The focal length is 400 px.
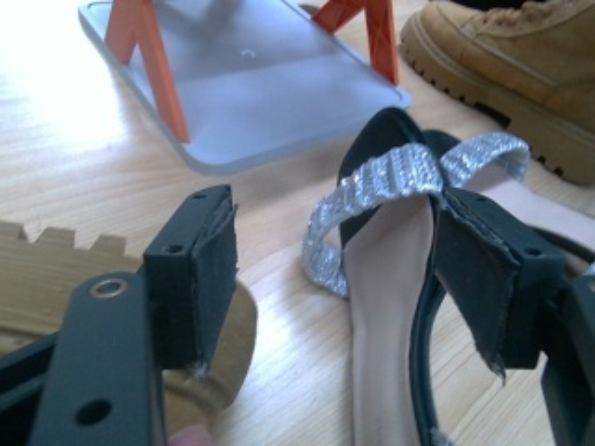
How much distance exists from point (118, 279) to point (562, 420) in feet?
0.27

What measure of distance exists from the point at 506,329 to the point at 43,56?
0.40 metres

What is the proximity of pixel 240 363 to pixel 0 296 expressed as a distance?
0.263 feet

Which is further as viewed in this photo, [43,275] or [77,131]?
[77,131]

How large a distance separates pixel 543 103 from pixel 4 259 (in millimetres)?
430

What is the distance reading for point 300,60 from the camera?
40.9cm

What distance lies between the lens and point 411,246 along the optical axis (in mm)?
200

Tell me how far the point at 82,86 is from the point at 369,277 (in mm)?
274

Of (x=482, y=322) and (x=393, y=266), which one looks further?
(x=393, y=266)

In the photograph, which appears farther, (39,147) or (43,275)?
(39,147)

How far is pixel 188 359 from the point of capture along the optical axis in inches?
3.17

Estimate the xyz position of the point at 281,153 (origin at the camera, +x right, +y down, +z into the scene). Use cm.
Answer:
(-1.2, -5.5, 31.9)

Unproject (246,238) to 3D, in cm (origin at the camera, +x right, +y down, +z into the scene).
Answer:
(-3.3, 1.0, 26.4)

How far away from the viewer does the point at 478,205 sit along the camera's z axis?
0.304ft

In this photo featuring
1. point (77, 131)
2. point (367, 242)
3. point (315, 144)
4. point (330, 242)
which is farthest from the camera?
point (315, 144)

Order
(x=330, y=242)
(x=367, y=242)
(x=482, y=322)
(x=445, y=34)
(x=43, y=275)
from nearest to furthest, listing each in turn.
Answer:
(x=482, y=322), (x=43, y=275), (x=367, y=242), (x=330, y=242), (x=445, y=34)

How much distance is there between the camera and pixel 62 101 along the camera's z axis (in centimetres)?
30.9

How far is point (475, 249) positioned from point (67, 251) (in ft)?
0.41

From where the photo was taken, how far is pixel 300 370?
0.708 ft

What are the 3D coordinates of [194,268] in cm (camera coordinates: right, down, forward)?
(-1.9, 0.8, 7.5)

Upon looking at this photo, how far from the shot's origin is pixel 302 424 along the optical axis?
0.20 m

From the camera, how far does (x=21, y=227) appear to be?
139mm

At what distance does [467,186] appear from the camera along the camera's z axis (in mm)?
323
